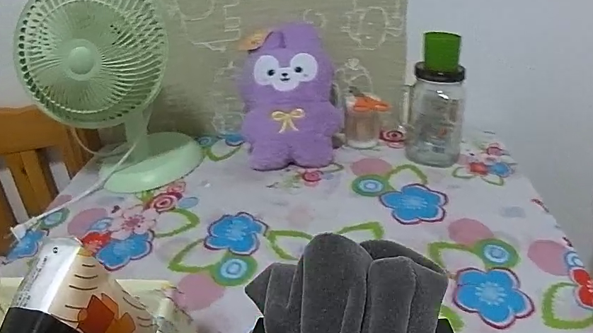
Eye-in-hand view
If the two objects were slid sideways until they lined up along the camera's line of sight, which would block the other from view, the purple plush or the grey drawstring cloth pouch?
the grey drawstring cloth pouch
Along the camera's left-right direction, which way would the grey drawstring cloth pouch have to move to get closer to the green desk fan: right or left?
left
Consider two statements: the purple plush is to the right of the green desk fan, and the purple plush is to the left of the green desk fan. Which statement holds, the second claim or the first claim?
the first claim
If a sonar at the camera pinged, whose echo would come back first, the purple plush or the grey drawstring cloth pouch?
the grey drawstring cloth pouch
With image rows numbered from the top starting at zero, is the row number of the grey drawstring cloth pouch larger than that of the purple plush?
yes
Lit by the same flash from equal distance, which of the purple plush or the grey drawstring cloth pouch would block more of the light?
the purple plush
